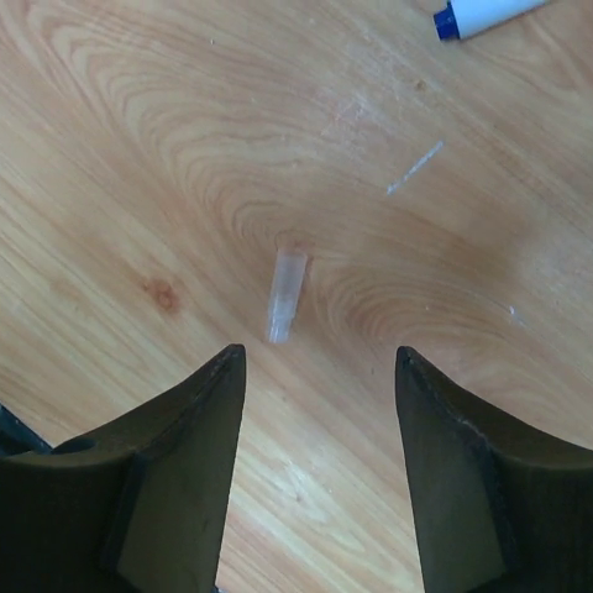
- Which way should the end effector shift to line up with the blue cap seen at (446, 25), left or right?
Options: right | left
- right
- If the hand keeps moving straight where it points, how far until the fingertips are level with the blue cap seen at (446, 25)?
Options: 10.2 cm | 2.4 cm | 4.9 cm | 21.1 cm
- 4.9 cm
